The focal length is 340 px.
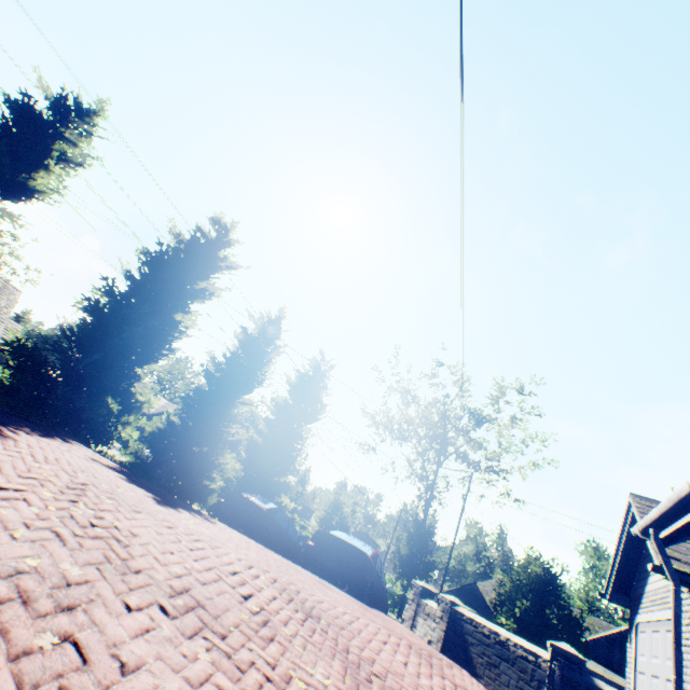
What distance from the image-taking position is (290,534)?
12.8m

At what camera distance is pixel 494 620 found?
23.4 metres

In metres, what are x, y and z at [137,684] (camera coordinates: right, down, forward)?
(-1.03, 1.68, 1.71)

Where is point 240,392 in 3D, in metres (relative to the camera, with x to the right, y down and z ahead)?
(-5.24, 2.42, 17.38)

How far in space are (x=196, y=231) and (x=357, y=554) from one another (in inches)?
503

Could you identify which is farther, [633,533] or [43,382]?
[43,382]

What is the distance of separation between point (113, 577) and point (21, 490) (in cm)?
146

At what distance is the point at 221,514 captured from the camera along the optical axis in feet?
37.6

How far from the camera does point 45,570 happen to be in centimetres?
220

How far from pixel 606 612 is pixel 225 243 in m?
107

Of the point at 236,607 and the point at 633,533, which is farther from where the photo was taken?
the point at 633,533

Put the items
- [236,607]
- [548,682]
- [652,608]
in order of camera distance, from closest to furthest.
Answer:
[236,607] → [548,682] → [652,608]

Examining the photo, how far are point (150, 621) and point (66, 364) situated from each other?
11412 mm

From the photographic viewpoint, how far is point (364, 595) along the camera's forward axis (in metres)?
8.94

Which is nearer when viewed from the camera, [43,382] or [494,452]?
[43,382]

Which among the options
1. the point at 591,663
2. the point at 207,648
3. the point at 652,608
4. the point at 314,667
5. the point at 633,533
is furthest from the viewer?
the point at 591,663

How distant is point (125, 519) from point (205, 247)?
12.8 m

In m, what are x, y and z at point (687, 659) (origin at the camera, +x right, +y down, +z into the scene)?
(6.56, 6.02, 6.61)

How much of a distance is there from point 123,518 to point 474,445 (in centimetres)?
3604

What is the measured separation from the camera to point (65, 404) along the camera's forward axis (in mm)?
10188

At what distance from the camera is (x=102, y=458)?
834cm

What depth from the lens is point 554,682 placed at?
4828mm

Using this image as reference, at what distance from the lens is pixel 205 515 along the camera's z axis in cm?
805
